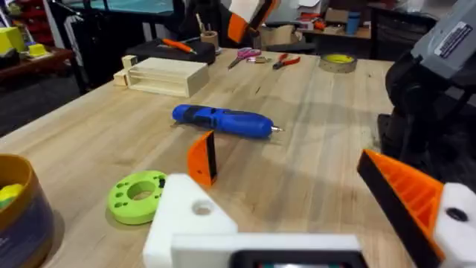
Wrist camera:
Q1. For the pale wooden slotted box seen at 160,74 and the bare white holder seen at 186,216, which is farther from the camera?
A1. the pale wooden slotted box

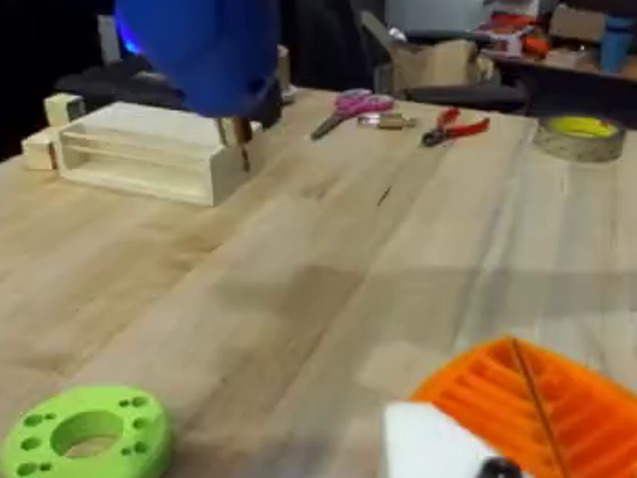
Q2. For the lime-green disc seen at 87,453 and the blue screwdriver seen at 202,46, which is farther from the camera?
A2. the lime-green disc

